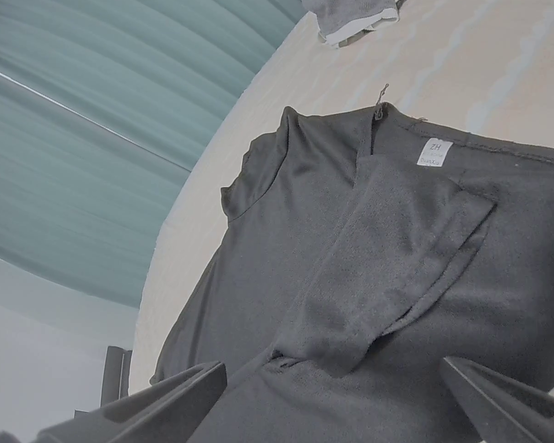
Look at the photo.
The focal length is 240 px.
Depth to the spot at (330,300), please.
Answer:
Roughly 12.9 centimeters.
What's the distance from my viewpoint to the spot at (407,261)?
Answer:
Roughly 10.5 centimeters.
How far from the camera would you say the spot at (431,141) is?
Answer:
13.0 centimeters, roughly.
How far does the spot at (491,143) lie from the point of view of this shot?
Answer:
Estimated at 9.4 centimeters.
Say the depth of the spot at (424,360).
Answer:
Around 8.4 centimeters.
